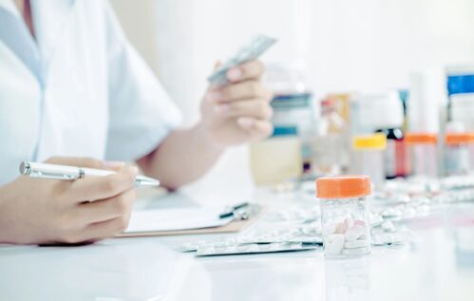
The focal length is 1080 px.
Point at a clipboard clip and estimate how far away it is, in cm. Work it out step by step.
Location: (240, 211)
Opposite edges: (218, 216), (258, 208)
Size in the image = √((258 - 218)² + (216 - 208)²) = 41 px
Real size ≈ 4.7 cm
Distance = focal length · real size / size in the image = 1080 · 4.7 / 41 = 123.8 cm
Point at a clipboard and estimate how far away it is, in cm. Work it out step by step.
Location: (201, 231)
Opposite edges: (116, 236), (260, 216)
Size in the image = √((260 - 116)² + (236 - 216)²) = 145 px
Real size ≈ 15.8 cm
Distance = focal length · real size / size in the image = 1080 · 15.8 / 145 = 117.7 cm
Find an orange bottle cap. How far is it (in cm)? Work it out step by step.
Location: (343, 186)
Opposite edges: (316, 188), (369, 185)
Size in the image = √((369 - 316)² + (188 - 185)²) = 53 px
Real size ≈ 4.7 cm
Distance = focal length · real size / size in the image = 1080 · 4.7 / 53 = 95.8 cm
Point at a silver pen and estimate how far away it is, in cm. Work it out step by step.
Location: (74, 173)
Opposite edges: (20, 167), (159, 181)
Size in the image = √((159 - 20)² + (181 - 167)²) = 140 px
Real size ≈ 13.0 cm
Distance = focal length · real size / size in the image = 1080 · 13.0 / 140 = 100.3 cm
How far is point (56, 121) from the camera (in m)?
1.436
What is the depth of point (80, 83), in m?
1.533
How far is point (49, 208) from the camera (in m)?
1.075
